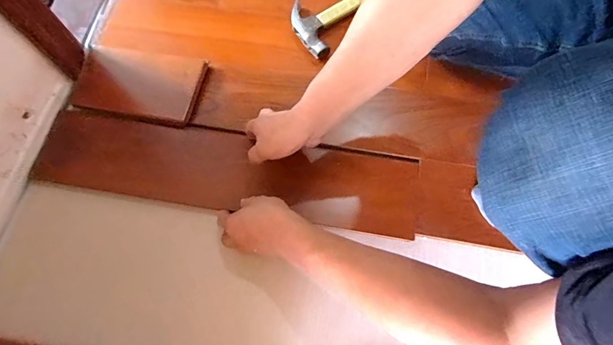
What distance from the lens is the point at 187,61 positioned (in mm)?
652

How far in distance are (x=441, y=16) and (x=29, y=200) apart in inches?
27.13

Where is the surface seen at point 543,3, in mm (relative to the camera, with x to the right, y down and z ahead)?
(314, -224, 476)

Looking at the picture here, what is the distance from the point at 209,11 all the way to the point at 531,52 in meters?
0.564

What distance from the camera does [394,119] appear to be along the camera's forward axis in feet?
2.018

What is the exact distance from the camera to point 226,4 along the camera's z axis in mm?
710

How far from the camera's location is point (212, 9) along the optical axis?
2.318 feet

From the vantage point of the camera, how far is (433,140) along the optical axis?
23.72 inches

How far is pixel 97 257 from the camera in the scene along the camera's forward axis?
1.984 ft

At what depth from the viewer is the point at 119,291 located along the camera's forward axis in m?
0.580

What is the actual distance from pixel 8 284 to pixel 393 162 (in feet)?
2.076

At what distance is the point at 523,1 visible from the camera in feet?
1.605

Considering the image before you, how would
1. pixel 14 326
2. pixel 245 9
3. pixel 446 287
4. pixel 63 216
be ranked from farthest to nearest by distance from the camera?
pixel 245 9 > pixel 63 216 > pixel 14 326 > pixel 446 287

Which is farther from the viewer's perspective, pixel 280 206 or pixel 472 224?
pixel 472 224

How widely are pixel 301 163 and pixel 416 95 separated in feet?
0.776

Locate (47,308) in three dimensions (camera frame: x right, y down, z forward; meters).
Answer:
(-0.395, 0.207, 0.550)

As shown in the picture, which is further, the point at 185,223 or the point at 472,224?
the point at 185,223

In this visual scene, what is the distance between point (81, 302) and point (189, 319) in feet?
0.560

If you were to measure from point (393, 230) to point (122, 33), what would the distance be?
1.986 ft

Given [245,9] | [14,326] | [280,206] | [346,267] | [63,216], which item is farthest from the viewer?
[245,9]

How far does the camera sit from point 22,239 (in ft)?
1.927

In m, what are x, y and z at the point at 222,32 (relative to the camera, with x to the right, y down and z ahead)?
(-0.158, -0.263, 0.678)

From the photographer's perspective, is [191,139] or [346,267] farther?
[191,139]
